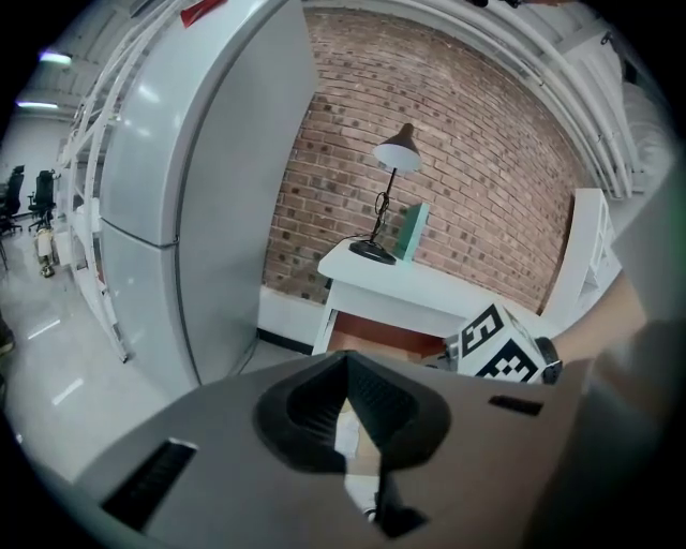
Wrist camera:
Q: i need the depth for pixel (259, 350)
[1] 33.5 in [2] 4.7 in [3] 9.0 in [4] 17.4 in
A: [1]
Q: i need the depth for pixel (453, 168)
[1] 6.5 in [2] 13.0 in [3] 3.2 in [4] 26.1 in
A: [4]
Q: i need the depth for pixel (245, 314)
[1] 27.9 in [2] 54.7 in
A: [1]
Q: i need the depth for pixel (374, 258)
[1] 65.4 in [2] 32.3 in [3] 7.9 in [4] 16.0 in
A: [4]
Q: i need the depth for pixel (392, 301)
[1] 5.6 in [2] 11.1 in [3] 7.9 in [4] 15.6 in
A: [2]
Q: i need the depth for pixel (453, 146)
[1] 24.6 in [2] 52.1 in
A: [1]
